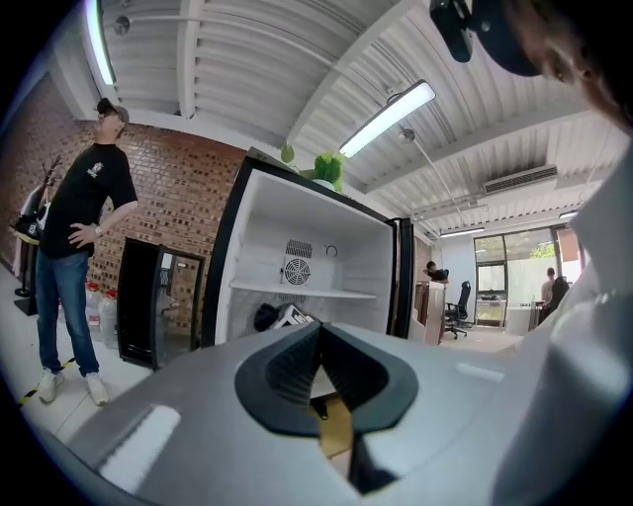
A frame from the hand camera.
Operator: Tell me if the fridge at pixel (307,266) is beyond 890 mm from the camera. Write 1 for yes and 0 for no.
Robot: 0
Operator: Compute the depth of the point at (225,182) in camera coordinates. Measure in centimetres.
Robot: 157.4 cm
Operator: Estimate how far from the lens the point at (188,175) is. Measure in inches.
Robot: 53.2 in
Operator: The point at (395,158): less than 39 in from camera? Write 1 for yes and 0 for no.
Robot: 0
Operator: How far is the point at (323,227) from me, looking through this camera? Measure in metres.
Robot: 0.443 m
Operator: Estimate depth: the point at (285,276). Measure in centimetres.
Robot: 43.6 cm
